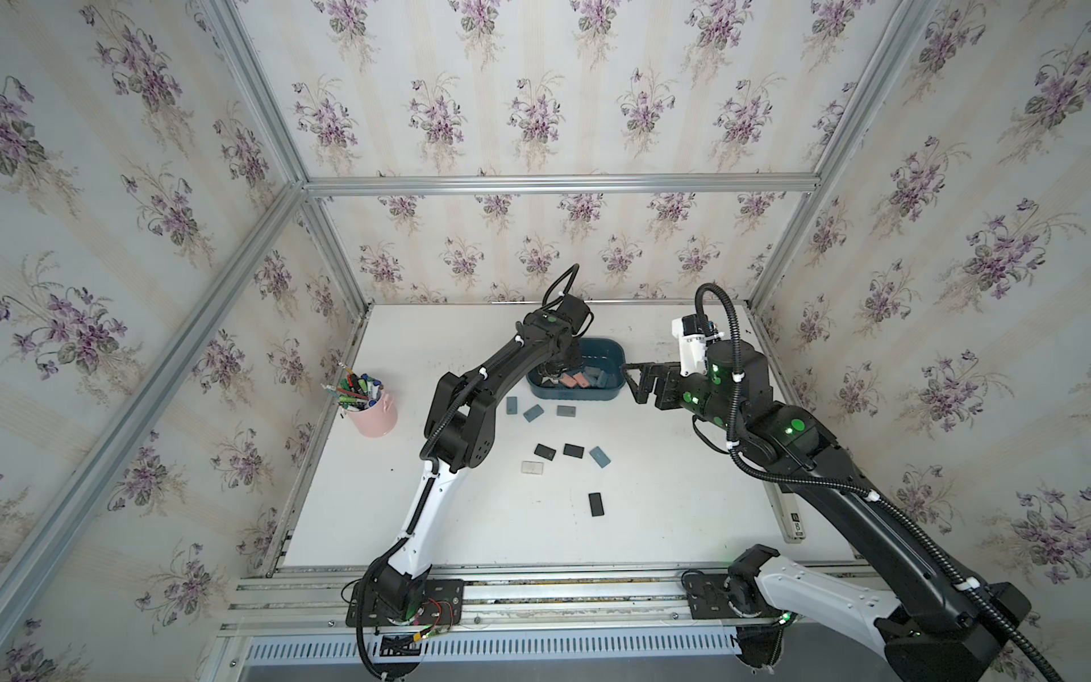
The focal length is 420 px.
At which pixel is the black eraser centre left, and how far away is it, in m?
(542, 450), 0.927 m
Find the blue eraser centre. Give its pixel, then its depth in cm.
(603, 460), 91.1 cm
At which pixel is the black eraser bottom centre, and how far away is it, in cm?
(596, 504), 85.1 cm
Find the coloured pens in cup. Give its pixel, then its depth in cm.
(355, 393), 90.6 cm
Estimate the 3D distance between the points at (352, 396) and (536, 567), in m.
0.523
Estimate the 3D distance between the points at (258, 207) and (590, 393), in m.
0.813
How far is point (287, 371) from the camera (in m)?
0.923
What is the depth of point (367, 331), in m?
1.153
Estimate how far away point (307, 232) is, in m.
1.003
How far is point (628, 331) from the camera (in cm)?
116.3
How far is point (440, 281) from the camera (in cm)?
119.5
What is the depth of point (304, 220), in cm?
98.4
